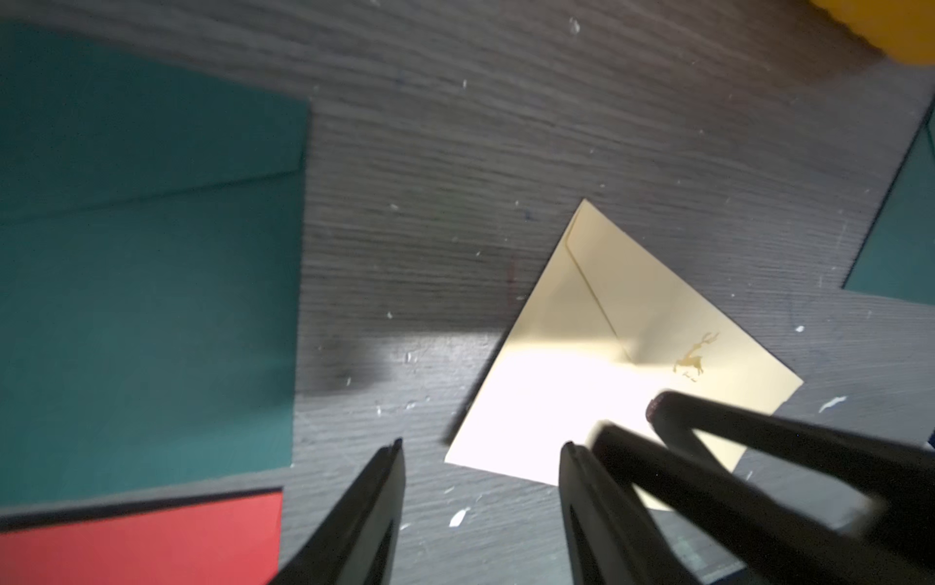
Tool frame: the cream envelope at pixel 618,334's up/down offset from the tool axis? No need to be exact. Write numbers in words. up: two millimetres
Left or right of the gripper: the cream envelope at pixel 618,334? right
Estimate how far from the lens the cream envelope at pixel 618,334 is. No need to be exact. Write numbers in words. one hundred forty-eight millimetres
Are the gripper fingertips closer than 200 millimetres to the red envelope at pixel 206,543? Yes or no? yes
